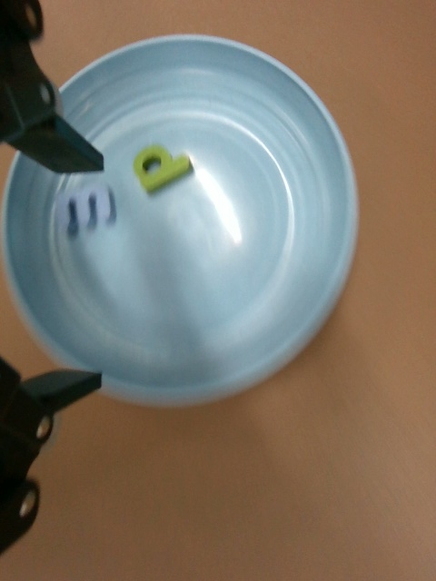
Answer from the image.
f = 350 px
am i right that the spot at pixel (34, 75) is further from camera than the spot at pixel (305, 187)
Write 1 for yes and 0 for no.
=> 0
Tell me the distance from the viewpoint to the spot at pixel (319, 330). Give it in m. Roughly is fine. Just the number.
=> 0.20
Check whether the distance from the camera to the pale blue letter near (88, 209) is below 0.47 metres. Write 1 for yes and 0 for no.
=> 1
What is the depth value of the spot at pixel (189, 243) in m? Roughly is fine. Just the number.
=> 0.21
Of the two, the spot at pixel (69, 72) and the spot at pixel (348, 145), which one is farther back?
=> spot at pixel (69, 72)
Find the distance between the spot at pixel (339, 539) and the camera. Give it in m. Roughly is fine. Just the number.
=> 0.19
